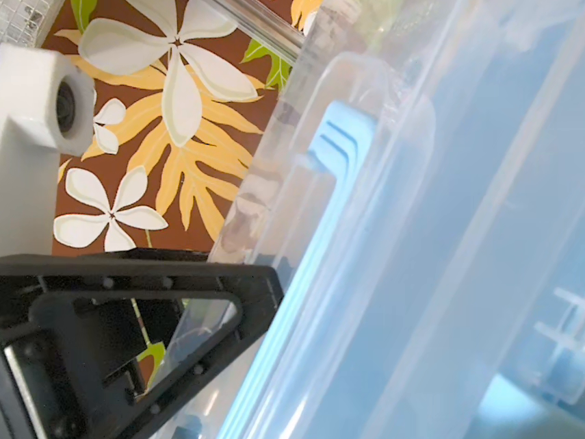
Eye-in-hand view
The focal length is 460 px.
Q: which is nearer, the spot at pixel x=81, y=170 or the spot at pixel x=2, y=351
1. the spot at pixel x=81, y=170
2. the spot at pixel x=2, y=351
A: 2.
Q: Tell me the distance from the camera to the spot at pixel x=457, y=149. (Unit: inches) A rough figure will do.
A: 4 inches.
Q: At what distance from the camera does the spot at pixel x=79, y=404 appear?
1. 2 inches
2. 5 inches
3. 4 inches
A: 2.
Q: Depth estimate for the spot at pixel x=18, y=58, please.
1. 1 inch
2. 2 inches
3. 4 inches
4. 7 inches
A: 4.
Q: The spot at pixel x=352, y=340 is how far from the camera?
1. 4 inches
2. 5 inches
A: 1.
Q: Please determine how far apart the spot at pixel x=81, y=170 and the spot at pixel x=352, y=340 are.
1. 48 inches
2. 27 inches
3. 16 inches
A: 2.
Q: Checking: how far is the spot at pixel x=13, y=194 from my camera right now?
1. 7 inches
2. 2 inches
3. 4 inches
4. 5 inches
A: 1.
